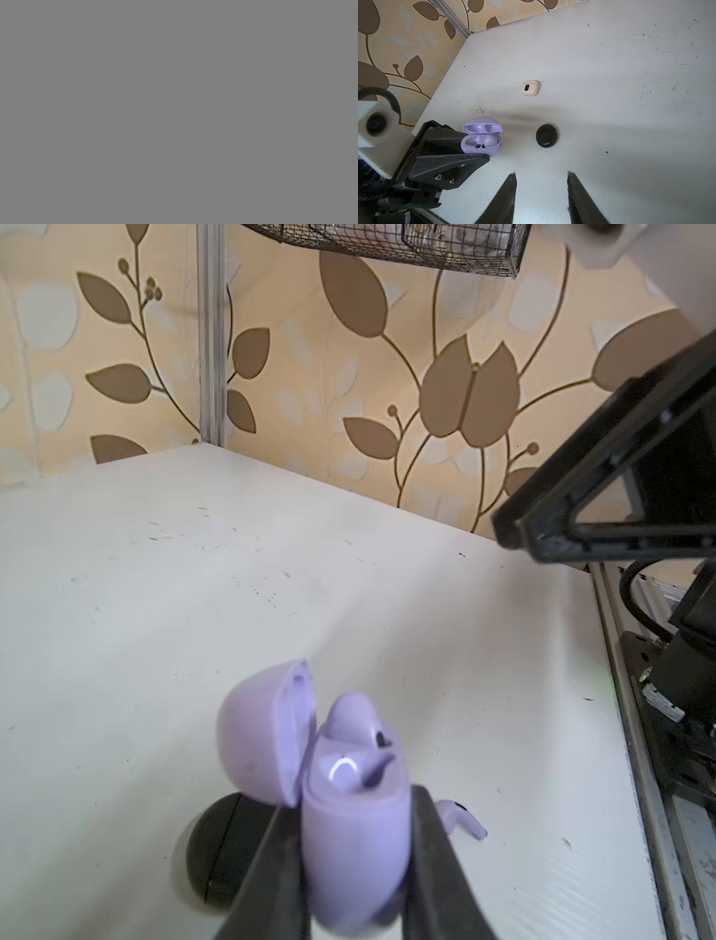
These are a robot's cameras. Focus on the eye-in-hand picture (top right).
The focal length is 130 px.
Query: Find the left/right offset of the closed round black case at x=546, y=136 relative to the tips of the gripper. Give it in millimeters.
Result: 15 millimeters right, more or less.
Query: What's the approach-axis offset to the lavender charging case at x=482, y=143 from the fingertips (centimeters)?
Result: 6.2 centimeters from the fingertips.
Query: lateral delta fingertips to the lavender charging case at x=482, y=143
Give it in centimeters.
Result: Should be 7.3 centimeters left.
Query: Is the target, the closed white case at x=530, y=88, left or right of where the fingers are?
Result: I'd say left.
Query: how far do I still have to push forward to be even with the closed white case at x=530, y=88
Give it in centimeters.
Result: Approx. 27.0 centimeters.
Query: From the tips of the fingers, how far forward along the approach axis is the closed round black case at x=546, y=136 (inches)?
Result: Close to 6.1 inches.
